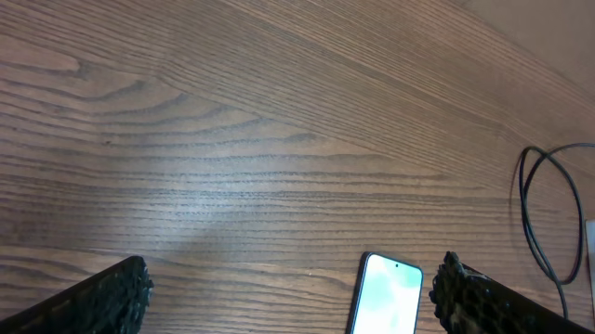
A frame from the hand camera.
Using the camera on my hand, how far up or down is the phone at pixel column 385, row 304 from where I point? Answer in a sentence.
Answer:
Relative to where the jaws point in the wrist view, the phone at pixel column 385, row 304 is 16.6 cm down.
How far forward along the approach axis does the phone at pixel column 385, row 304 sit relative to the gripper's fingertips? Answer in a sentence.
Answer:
In the pointing direction, the distance still to close between the jaws and the phone at pixel column 385, row 304 is 12.5 cm.
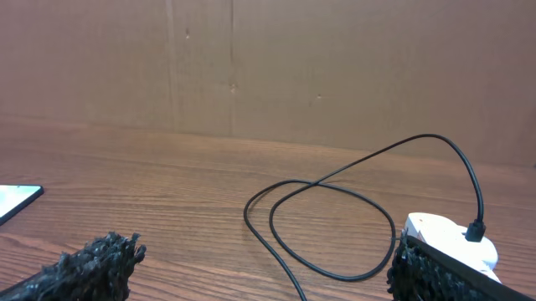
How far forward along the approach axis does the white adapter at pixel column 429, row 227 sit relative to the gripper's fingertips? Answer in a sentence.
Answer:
In the pointing direction, the distance still to close between the jaws and the white adapter at pixel column 429, row 227 is 17.5 cm.
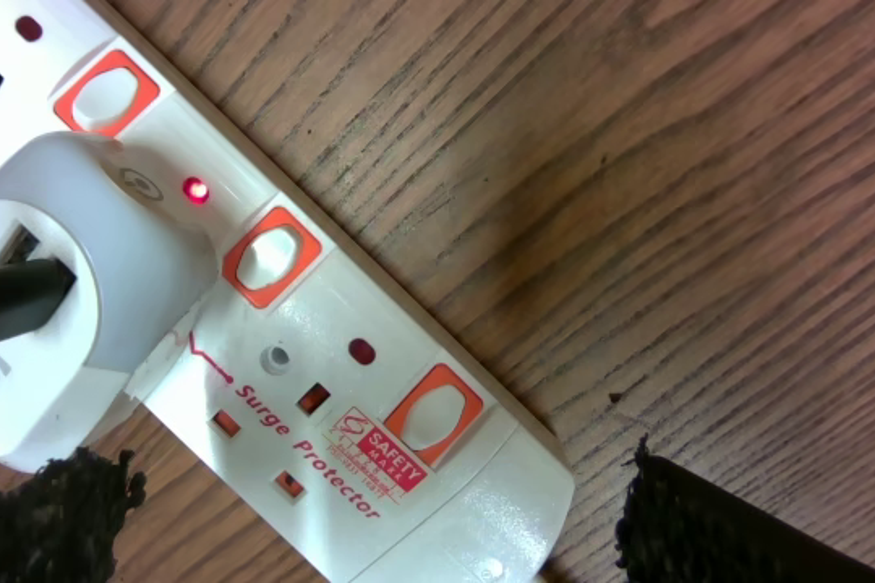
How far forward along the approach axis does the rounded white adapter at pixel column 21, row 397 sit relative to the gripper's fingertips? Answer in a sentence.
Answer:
In the pointing direction, the distance still to close between the jaws and the rounded white adapter at pixel column 21, row 397 is 1.0 cm.
